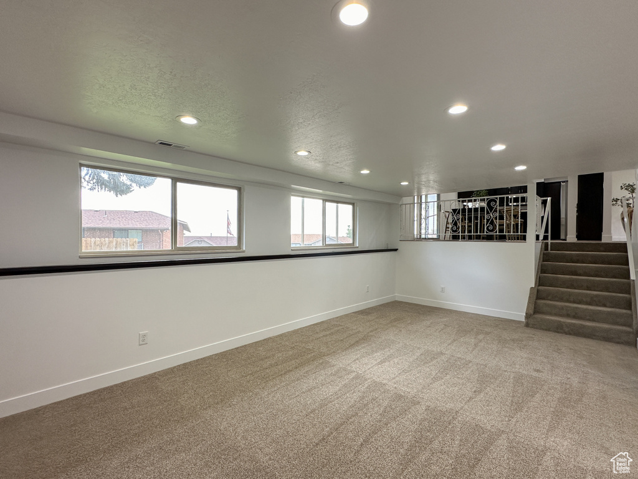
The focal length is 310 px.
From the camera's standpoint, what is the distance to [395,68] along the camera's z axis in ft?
5.25

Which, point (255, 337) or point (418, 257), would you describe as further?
point (418, 257)

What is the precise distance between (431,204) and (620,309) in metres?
5.08

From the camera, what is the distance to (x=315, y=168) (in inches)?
154

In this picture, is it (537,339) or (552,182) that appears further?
(552,182)

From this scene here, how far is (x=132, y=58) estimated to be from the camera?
1515 mm

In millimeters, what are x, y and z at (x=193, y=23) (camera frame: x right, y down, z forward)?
(-510, -876, 1271)

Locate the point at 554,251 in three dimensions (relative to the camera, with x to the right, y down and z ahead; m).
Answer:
(4.43, 0.22, 5.88)

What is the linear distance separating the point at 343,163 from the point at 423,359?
236cm

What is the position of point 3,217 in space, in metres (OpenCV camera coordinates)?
(-2.48, -0.17, 2.46)

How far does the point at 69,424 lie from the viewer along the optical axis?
2.24m

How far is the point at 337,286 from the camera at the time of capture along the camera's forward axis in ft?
17.3

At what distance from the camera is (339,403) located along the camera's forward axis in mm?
2512

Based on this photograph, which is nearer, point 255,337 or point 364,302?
point 255,337

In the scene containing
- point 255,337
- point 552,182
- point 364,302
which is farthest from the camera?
point 552,182

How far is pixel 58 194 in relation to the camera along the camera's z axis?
106 inches

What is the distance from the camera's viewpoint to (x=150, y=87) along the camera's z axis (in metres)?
1.82

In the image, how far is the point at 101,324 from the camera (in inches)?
111

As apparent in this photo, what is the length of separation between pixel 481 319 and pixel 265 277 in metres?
3.60

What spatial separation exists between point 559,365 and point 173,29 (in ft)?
14.2

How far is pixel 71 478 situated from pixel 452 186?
217 inches

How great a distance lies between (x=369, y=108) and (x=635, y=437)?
285 centimetres

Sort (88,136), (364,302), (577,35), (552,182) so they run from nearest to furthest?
1. (577,35)
2. (88,136)
3. (364,302)
4. (552,182)
